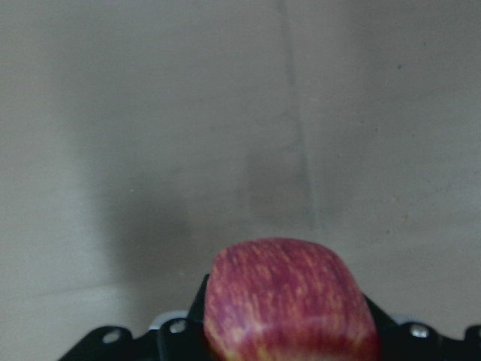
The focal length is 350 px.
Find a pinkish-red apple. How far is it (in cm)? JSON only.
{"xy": [284, 301], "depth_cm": 10.3}
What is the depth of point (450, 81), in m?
0.212
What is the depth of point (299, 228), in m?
0.228
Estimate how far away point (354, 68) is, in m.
0.210
